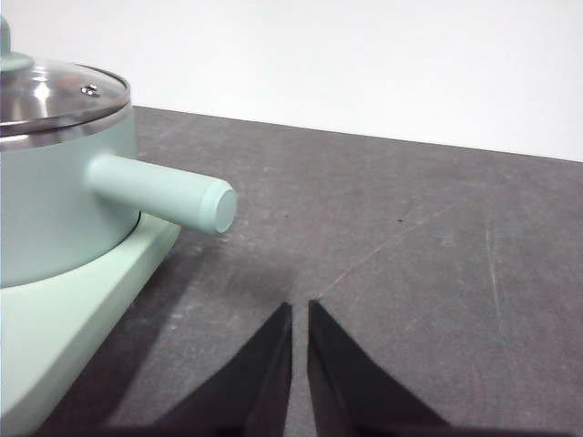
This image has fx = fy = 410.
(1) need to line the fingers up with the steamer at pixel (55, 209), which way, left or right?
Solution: It's left for the steamer at pixel (55, 209).
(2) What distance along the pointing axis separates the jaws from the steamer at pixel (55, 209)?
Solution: 0.110 m or so.
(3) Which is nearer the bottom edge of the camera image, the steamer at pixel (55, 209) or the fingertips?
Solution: The fingertips are nearer the bottom of the camera image than the steamer at pixel (55, 209).
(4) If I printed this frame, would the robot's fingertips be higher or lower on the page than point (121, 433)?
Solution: The robot's fingertips are higher in the frame.
